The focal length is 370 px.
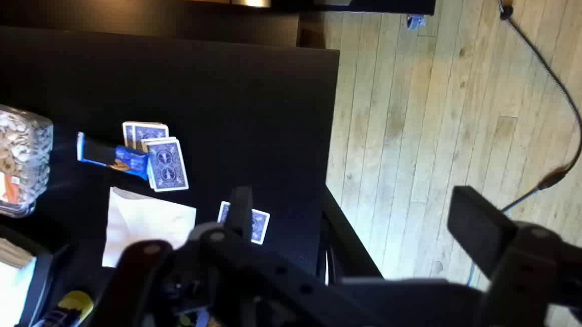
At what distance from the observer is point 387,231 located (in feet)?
4.784

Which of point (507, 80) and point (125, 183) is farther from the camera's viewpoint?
point (507, 80)

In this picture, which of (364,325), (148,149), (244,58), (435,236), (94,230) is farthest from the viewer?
(435,236)

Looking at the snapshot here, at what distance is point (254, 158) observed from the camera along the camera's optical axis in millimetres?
633

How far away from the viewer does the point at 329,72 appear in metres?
0.580

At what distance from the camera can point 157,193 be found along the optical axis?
0.665m

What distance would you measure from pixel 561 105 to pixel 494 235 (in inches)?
56.68

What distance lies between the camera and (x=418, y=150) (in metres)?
1.355

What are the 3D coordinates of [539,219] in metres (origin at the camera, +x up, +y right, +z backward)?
(-0.207, 0.918, -1.387)

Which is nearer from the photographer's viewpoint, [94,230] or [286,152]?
[286,152]

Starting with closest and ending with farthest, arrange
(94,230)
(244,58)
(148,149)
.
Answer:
(244,58) < (148,149) < (94,230)

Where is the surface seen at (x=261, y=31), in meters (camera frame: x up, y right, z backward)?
(0.233, -0.051, -0.645)

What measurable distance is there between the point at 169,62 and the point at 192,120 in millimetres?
99

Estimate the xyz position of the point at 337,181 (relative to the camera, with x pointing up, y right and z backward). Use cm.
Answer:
(-6.8, 17.8, -141.9)

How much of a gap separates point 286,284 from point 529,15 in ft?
4.735

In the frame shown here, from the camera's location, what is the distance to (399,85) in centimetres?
129.6

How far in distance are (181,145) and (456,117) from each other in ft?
3.394

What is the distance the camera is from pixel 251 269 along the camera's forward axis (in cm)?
9.4

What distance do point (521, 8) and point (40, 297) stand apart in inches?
59.99

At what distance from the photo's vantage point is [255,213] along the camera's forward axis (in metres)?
0.661

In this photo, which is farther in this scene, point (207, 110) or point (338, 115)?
point (338, 115)

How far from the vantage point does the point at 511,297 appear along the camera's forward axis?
0.276ft

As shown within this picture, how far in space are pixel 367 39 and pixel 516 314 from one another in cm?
128.3
